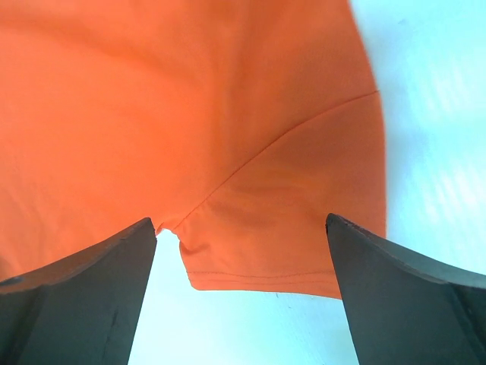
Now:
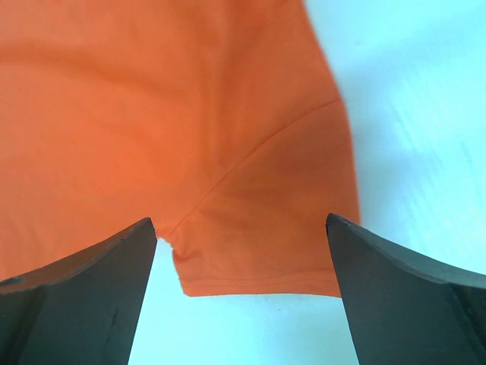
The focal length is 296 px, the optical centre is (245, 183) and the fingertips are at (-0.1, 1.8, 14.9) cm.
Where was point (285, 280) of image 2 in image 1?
[298, 280]
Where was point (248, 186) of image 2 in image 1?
[262, 182]
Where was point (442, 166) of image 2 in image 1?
out of view
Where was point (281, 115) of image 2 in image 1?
[303, 106]
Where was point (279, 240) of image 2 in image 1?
[295, 241]
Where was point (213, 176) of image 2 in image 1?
[224, 169]
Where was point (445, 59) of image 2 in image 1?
out of view
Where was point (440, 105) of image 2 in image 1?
out of view
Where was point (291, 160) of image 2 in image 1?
[312, 157]
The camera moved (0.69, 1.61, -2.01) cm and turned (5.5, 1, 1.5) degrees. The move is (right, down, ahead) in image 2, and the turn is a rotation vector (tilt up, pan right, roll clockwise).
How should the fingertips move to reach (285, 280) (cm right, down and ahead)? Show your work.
Match in image 1: (298, 280)
Lens distortion: small
Corrected for the turn = (298, 280) rotated by (-5.5, -1, -1.5) degrees = (298, 311)
Parallax in y = 311 - 280 = 31 px
Pixels from centre = 311 - 183 = 128 px
Depth = (focal length * move down - pixels from centre * move ahead) / parallax = (296 * 1.61 - 128 * (-2.01)) / 31 = (476.56 - (-257.28)) / 31 = 733.84 / 31 = 23.7 cm
Right of the camera = (x - centre x) * depth / focal length = (285 - 245) * 23.7 / 296 = 3.2 cm
Down from the camera = (y - centre y) * depth / focal length = (280 - 183) * 23.7 / 296 = 7.8 cm
From the fingertips = (right, down, depth) - fingertips = (3.2, 7.8, 23.7) - (-0.1, 1.8, 14.9) = (3.3, 6.0, 8.8) cm
Is that point where the fingertips would close? no
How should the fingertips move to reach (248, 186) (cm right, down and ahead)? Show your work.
Match in image 1: (262, 182)
Lens distortion: small
Corrected for the turn = (262, 182) rotated by (-5.5, -1, -1.5) degrees = (257, 210)
Parallax in y = 210 - 186 = 24 px
Pixels from centre = 210 - 183 = 27 px
Depth = (focal length * move down - pixels from centre * move ahead) / parallax = (296 * 1.61 - 27 * (-2.01)) / 24 = (476.56 - (-54.27)) / 24 = 530.83 / 24 = 22.1 cm
Right of the camera = (x - centre x) * depth / focal length = (248 - 245) * 22.1 / 296 = 0.2 cm
Down from the camera = (y - centre y) * depth / focal length = (186 - 183) * 22.1 / 296 = 0.2 cm
From the fingertips = (right, down, depth) - fingertips = (0.2, 0.2, 22.1) - (-0.1, 1.8, 14.9) = (0.3, -1.6, 7.2) cm
Is that point where the fingertips would close? no
